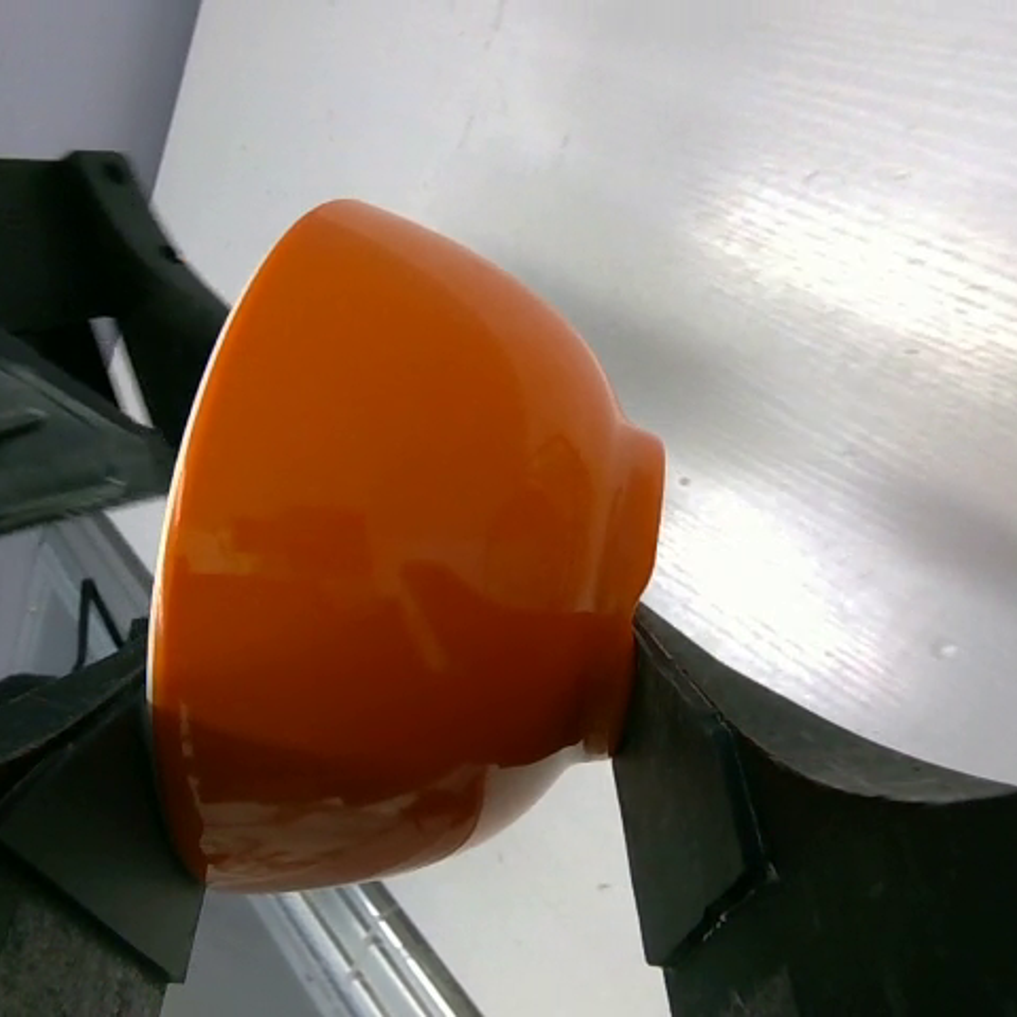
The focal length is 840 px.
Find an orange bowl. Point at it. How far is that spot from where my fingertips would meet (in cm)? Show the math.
Where the fingertips would meet: at (423, 607), depth ≈ 14.9 cm
Orange bowl: at (416, 503), depth ≈ 9.9 cm
Forward = object depth - fingertip depth = 9.9 - 14.9 = -5.0 cm
Right of the fingertips ≈ 0.1 cm
Down from the fingertips ≈ -1.9 cm
Total distance = sqrt(forward^2 + right^2 + down^2) = sqrt((-5.0)^2 + 0.1^2 + (-1.9)^2) = 5.3 cm
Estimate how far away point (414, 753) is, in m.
0.102
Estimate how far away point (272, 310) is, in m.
0.100
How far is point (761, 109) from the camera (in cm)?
31.2
